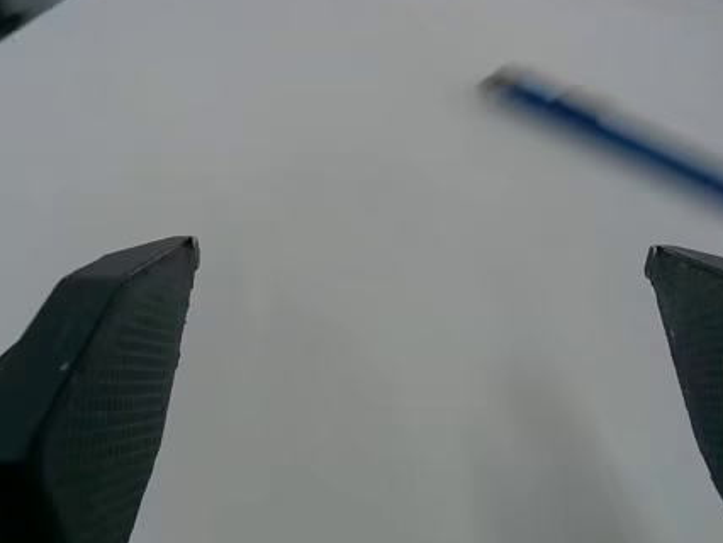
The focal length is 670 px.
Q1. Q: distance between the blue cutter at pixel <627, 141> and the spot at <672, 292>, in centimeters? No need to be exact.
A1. approx 15 cm

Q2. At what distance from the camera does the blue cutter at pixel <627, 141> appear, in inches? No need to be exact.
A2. Close to 9 in.

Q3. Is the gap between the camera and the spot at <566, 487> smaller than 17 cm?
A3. Yes.

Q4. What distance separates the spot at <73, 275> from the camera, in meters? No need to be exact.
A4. Depth: 0.08 m.

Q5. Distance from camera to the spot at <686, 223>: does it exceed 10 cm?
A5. Yes.

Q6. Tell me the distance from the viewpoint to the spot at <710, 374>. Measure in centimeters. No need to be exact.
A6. Depth: 9 cm.

